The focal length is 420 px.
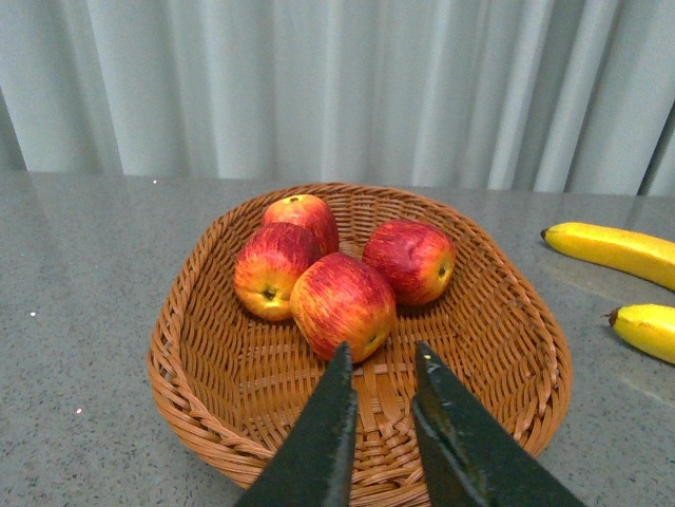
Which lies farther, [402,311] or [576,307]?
[576,307]

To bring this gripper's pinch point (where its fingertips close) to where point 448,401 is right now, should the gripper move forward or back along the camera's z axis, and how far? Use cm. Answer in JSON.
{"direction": "back", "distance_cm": 2.6}

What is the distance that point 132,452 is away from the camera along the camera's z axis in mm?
240

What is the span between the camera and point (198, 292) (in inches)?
11.55

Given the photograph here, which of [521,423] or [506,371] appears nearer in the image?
[521,423]

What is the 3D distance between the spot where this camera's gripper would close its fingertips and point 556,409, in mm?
138

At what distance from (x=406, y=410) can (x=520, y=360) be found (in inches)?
2.93

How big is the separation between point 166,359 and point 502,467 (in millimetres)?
191

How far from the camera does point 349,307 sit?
0.258 metres

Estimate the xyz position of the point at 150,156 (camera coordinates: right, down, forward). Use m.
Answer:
(-0.290, -0.160, 0.649)

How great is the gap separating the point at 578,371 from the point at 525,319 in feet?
0.296

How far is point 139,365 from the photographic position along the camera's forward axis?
0.301 metres

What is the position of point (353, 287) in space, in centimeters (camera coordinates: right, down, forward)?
(1.0, 1.7, 26.4)

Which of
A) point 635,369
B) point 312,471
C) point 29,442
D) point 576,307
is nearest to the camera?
point 312,471

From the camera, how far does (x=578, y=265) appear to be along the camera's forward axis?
45.2 centimetres

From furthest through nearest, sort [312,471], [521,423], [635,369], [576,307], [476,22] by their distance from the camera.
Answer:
1. [476,22]
2. [576,307]
3. [635,369]
4. [521,423]
5. [312,471]

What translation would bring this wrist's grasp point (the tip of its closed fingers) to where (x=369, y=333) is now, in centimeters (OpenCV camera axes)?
(1.1, 2.4, 16.2)

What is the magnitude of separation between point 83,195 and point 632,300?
0.678 m

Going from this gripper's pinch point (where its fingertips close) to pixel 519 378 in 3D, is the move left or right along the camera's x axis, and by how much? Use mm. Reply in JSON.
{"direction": "right", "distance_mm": 95}

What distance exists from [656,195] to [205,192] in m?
0.692

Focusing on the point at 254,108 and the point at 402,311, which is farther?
the point at 254,108

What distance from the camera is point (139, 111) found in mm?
614

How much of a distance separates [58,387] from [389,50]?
55.7 cm

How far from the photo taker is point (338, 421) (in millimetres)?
71

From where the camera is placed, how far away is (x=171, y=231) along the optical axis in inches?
19.32

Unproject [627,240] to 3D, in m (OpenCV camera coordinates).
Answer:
(0.298, -0.020, 0.429)

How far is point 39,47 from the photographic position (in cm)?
57.9
